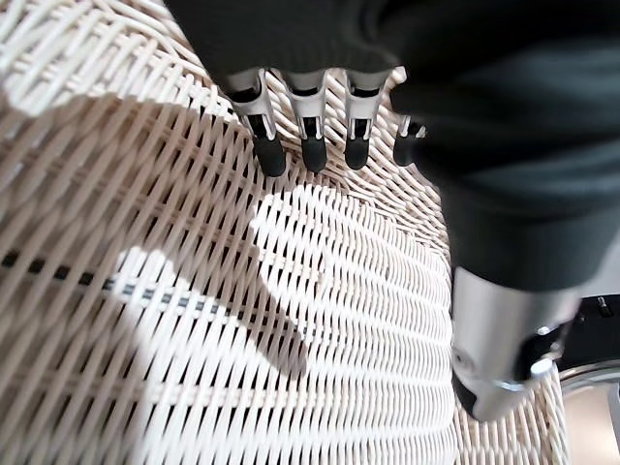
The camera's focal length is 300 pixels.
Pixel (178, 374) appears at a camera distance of 105 mm.
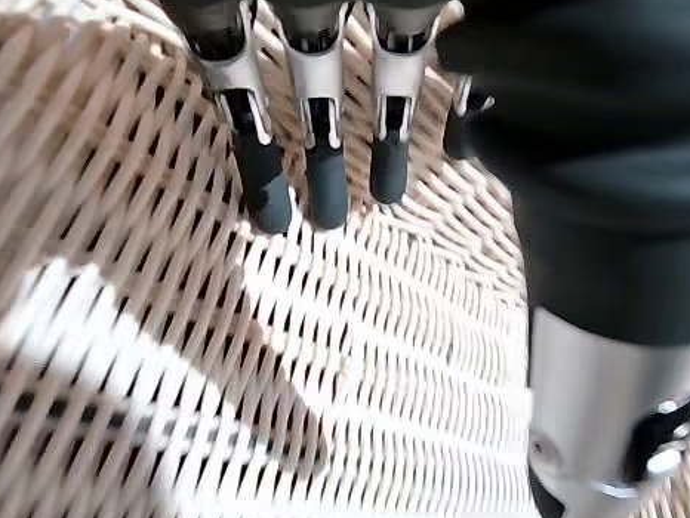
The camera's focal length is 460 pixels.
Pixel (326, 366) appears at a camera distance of 142 mm.
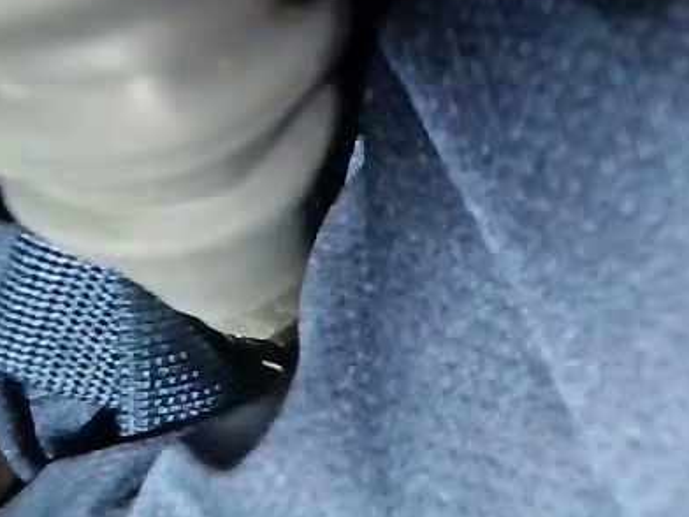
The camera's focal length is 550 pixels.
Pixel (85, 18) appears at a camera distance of 56 mm.
